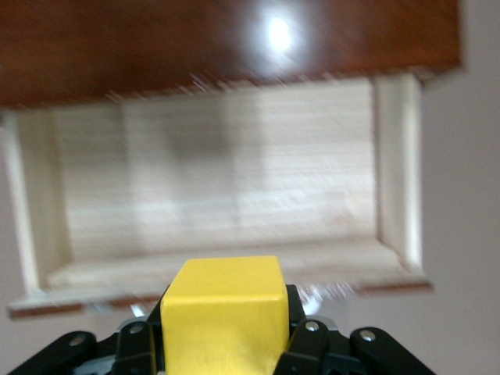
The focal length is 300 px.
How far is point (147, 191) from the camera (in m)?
0.29
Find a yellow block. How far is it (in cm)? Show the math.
Position in the image: (224, 305)
Edges: (161, 318), (287, 315)
Size in pixels = √((287 - 161)² + (318 - 315)²) = 126 px
True size ≈ 5.0 cm
Depth = focal length · true size / size in pixels = 300 · 5.0 / 126 = 11.9 cm
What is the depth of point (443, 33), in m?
0.19
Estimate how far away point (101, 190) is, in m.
0.29
